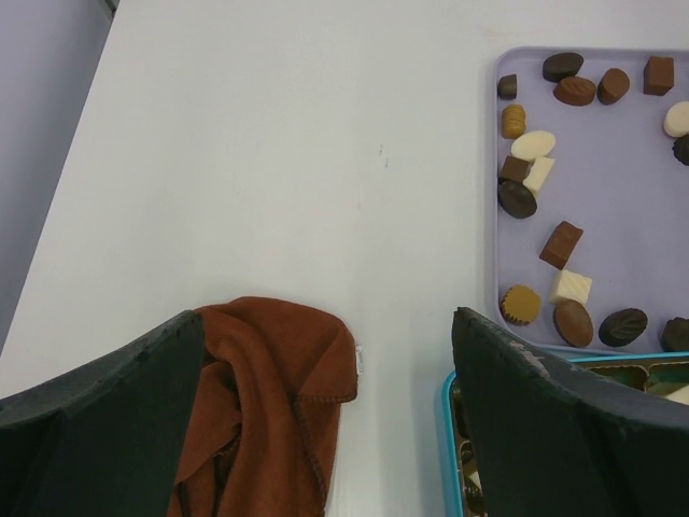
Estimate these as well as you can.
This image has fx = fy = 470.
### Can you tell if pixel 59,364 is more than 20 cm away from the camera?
yes

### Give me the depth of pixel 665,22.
48.1 cm

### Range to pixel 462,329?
13.5 cm

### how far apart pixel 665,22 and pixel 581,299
33.2 cm

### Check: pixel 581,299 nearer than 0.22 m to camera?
no

